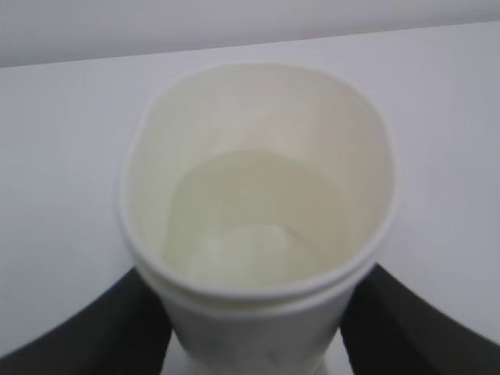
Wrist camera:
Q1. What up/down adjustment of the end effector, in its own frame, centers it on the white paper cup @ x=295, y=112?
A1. up by 0.046 meters

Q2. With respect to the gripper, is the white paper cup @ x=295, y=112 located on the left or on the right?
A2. right

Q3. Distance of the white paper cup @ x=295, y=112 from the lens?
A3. 0.131 meters

